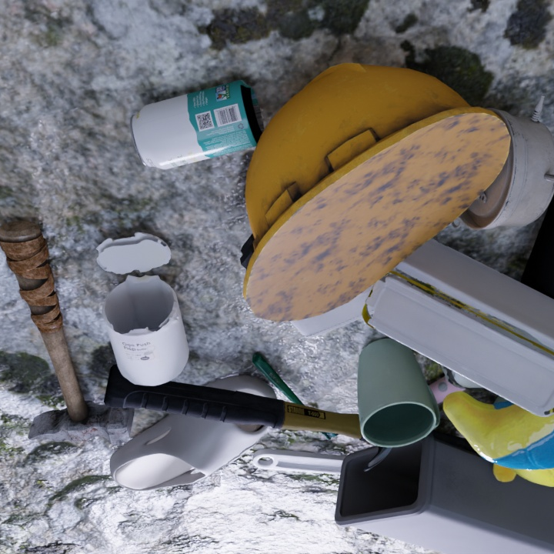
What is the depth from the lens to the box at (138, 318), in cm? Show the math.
Opposite edges: (129, 237), (156, 385)
Actual size across the view ≈ 15.1 cm
Size in pixels = √((156 − 129)² + (385 − 237)²) = 150 px
Focal length ≈ 710 px
Depth = focal length × actual size / size in pixels = 710 × 15.1 / 150 = 71.5 cm
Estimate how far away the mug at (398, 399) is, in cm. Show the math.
Opposite edges: (388, 338), (388, 447)
Actual size across the view ≈ 12.6 cm
Size in pixels = 447 − 338 = 109 px
Depth = focal length × actual size / size in pixels = 710 × 12.6 / 109 = 82.1 cm
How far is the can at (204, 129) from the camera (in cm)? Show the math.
Opposite edges: (135, 142), (259, 111)
Actual size across the view ≈ 10.6 cm
Size in pixels = √((259 − 135)² + (142 − 111)²) = 128 px
Depth = focal length × actual size / size in pixels = 710 × 10.6 / 128 = 58.8 cm
